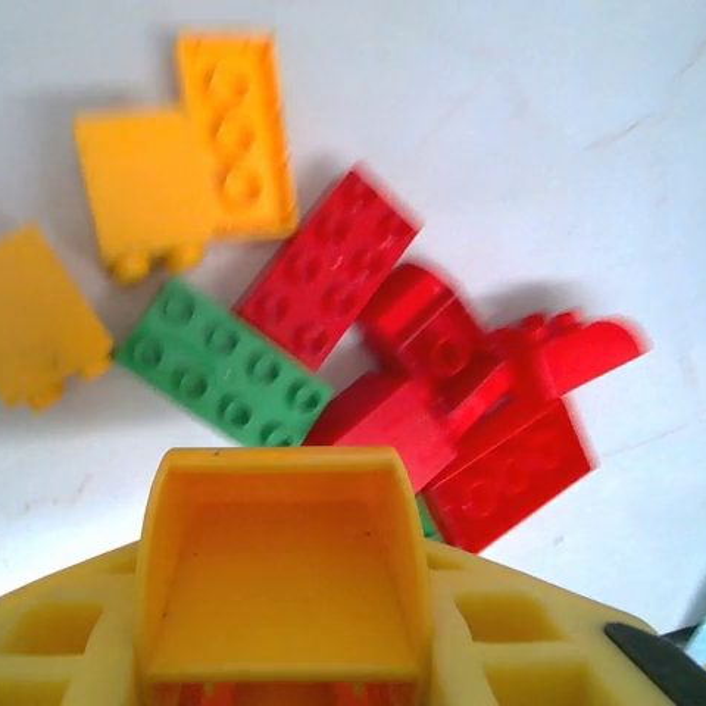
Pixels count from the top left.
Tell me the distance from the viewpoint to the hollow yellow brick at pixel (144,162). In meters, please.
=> 0.156 meters
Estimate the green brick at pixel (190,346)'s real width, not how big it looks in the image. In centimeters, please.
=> 3.0 centimeters
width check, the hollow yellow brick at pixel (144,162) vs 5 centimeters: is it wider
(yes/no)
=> No
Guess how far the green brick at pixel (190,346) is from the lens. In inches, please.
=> 6.7 inches
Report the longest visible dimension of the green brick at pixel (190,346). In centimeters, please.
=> 6.1 centimeters
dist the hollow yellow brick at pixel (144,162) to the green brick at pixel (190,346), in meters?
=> 0.053 meters
